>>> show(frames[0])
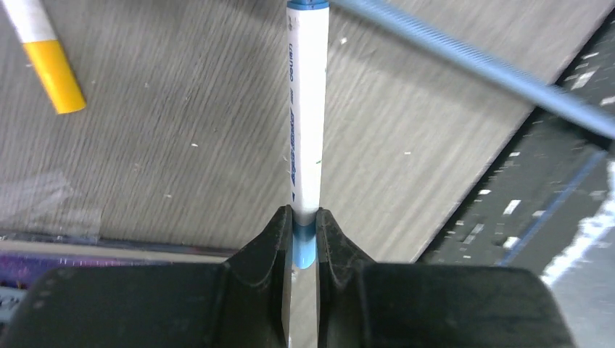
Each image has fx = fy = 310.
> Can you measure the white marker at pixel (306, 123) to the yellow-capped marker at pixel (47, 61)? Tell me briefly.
Around 0.118 meters.
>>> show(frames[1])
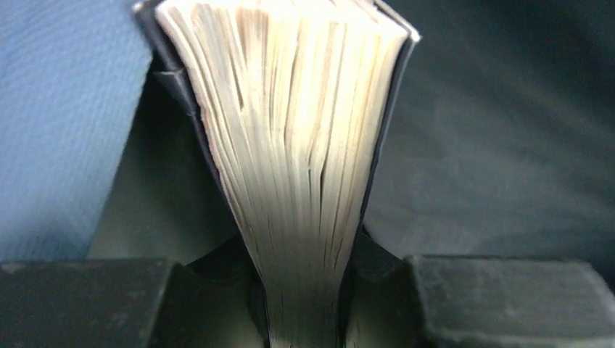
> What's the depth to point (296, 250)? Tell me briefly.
Maybe 0.078 meters.
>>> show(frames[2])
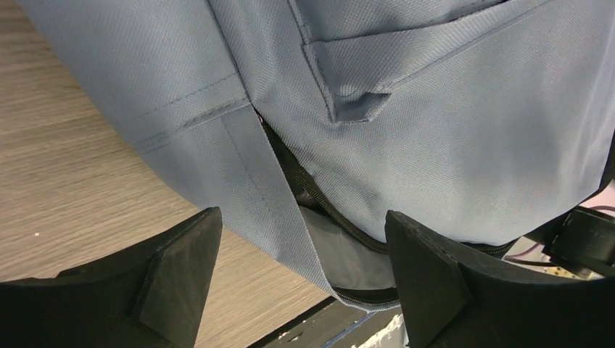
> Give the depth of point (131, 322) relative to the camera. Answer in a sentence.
The depth is 0.073 meters.
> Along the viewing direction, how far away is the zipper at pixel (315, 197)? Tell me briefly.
0.190 meters.
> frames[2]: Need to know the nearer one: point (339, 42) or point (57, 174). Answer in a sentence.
Point (339, 42) is the nearer one.
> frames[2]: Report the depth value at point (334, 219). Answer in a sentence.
I'd estimate 0.217 meters.
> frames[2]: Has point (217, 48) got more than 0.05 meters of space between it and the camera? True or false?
true
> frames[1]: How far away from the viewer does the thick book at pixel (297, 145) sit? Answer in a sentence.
The thick book at pixel (297, 145) sits about 0.065 meters away.
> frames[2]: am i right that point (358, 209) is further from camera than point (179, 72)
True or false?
true
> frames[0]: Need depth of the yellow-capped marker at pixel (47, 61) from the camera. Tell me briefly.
Depth: 0.134 meters.
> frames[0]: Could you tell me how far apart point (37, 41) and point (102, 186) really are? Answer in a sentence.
The distance is about 0.074 meters.
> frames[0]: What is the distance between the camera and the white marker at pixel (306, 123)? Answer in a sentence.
The camera is 0.108 meters from the white marker at pixel (306, 123).
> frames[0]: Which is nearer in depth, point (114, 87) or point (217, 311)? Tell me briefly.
Point (217, 311).
